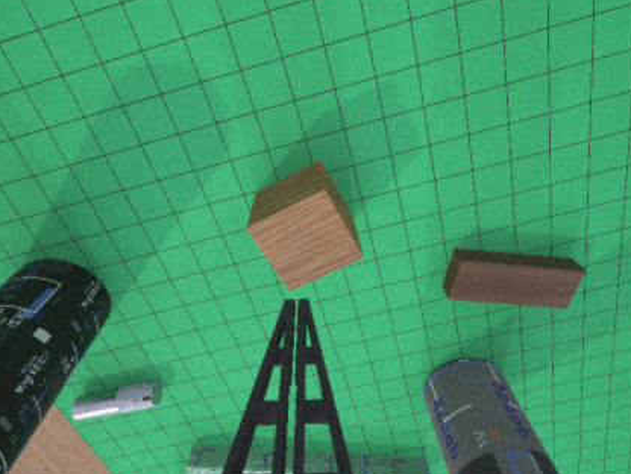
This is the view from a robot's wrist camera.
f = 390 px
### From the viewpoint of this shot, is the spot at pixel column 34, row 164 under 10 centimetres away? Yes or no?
no

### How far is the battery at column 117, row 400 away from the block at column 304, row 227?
distance from the battery at column 117, row 400 to the block at column 304, row 227 is roughly 22 centimetres

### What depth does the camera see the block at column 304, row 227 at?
From where the picture was taken, the block at column 304, row 227 is about 20 centimetres away.

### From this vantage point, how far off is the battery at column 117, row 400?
The camera is separated from the battery at column 117, row 400 by 31 centimetres.

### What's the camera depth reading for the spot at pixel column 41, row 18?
The spot at pixel column 41, row 18 appears at a camera distance of 19 centimetres.

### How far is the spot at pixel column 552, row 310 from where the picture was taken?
Measured from the camera, the spot at pixel column 552, row 310 is 30 centimetres away.

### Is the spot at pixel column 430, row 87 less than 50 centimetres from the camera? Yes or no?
yes

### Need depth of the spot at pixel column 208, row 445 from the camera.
The scene depth at the spot at pixel column 208, row 445 is 37 centimetres.

